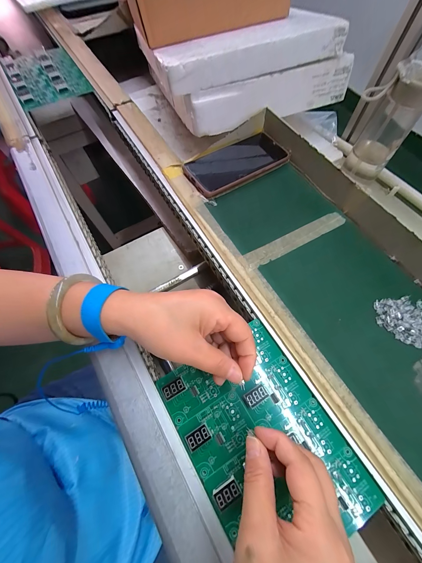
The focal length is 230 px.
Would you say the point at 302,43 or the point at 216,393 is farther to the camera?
the point at 302,43

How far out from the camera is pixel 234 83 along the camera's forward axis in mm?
358

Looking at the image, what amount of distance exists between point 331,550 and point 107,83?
0.82 meters

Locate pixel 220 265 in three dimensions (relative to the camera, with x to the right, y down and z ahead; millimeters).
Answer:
(15, -19, 313)

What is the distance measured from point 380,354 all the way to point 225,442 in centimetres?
19.6

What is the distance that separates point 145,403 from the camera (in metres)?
0.23

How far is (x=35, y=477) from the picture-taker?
0.20 m

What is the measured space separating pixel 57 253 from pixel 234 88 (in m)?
0.36

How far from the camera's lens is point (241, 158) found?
482 millimetres

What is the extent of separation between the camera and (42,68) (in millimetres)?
591

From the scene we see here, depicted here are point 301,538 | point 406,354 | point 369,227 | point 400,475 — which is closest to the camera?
point 301,538

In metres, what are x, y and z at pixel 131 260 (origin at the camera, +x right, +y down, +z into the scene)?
(-0.153, -0.037, 0.448)

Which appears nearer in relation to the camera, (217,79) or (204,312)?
(204,312)

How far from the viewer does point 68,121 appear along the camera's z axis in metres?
0.70

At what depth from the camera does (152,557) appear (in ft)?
0.94

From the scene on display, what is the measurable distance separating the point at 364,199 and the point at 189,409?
0.34 metres

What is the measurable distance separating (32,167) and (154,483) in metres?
0.49

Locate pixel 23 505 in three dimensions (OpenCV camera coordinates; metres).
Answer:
(-0.137, 0.166, 0.165)

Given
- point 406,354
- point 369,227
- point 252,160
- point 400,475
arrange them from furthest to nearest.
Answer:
1. point 252,160
2. point 369,227
3. point 406,354
4. point 400,475

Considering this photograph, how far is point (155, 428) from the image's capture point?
0.725 ft

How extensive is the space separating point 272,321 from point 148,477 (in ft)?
0.64

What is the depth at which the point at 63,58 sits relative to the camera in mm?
610

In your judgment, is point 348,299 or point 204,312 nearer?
point 204,312
